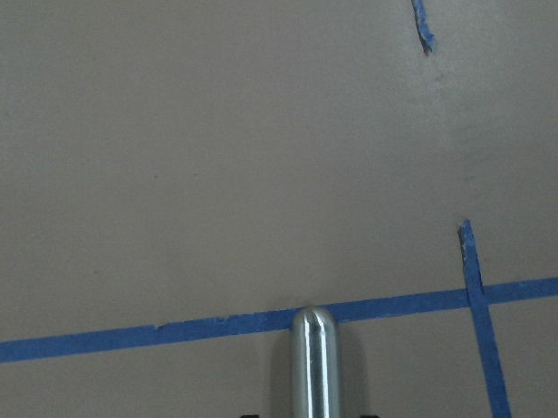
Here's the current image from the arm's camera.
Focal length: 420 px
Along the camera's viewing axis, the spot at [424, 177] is 203 millimeters out.
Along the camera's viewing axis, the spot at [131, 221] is 191 millimeters out.
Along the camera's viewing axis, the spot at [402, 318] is 188 millimeters out.
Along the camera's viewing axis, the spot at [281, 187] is 198 millimeters out.
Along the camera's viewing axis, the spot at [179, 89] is 206 millimeters out.
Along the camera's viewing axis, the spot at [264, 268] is 190 millimeters out.
